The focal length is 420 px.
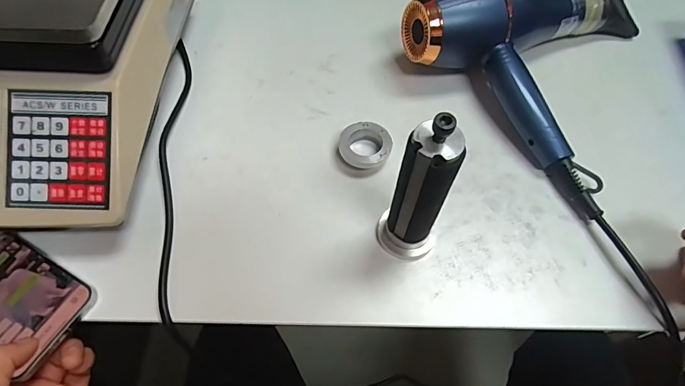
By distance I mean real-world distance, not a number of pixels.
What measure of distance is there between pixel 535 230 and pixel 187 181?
314 mm

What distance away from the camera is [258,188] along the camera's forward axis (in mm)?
384

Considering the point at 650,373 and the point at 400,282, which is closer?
the point at 400,282

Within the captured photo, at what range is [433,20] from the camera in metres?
0.388

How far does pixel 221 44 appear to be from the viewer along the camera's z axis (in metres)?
0.477

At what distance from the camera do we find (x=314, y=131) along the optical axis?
41.6 cm

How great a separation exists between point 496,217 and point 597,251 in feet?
0.280

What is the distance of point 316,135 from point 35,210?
23.9 cm

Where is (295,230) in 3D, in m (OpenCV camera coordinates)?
(-0.042, 0.033, 0.366)

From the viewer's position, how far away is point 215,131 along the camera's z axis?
416mm

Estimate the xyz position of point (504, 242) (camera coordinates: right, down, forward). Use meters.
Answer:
(0.140, 0.043, 0.357)

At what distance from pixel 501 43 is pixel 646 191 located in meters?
0.206

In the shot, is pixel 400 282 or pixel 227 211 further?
pixel 227 211

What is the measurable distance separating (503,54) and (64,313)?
0.443 m

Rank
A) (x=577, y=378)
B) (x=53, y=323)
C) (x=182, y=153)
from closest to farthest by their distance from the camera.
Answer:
(x=53, y=323) → (x=182, y=153) → (x=577, y=378)

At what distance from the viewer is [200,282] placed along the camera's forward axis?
33.7cm

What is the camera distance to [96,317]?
1.040ft

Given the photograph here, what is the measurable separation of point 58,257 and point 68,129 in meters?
0.105

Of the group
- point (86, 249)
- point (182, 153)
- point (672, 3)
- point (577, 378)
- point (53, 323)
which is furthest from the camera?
point (672, 3)

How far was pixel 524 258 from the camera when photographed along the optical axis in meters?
0.350

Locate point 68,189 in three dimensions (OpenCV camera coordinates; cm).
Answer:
(-20.7, -0.2, 31.3)

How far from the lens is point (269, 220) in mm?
370

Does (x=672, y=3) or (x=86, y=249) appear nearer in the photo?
(x=86, y=249)
